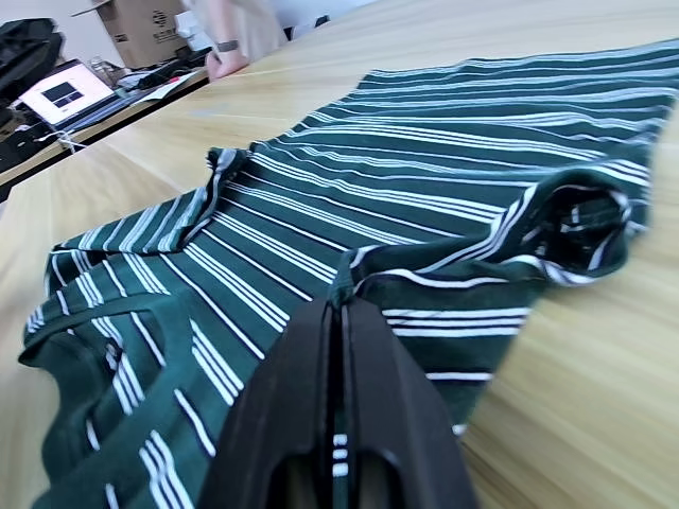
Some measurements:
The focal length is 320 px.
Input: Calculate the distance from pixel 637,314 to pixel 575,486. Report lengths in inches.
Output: ~2.6 in
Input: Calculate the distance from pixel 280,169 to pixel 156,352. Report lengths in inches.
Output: ~7.4 in
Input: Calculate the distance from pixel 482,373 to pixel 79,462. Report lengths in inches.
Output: ~6.0 in
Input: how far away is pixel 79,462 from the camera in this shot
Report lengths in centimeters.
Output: ~12.2 cm
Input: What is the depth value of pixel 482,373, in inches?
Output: ~4.2 in
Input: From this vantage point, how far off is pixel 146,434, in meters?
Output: ~0.123 m
